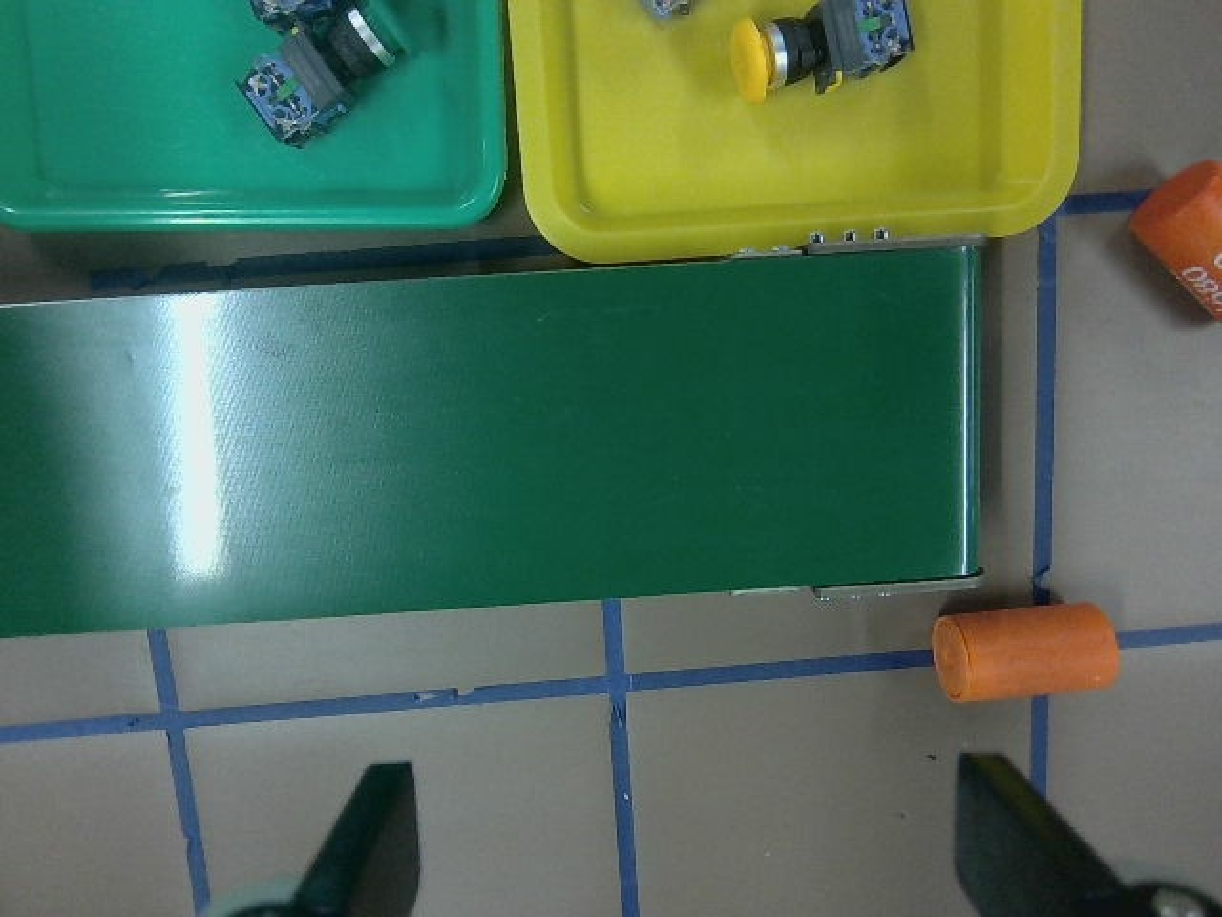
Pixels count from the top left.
1. Width of the orange cylinder at pixel (1054, 648) please. I need it in cm. No need to be exact. Leave out the unit.
5
2. Find the depth of the orange cylinder at pixel (1054, 648). I need it in cm. No need to be exact. Leave out the unit.
45
